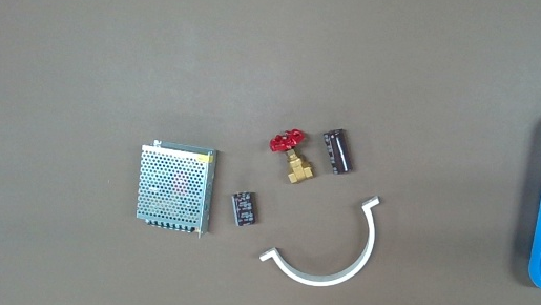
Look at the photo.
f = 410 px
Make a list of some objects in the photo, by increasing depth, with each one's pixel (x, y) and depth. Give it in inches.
- black cylindrical capacitor: [339, 157], 23.0 in
- metal power supply: [175, 184], 23.3 in
- black cylindrical capacitor: [244, 204], 23.6 in
- white curved handle: [310, 280], 24.5 in

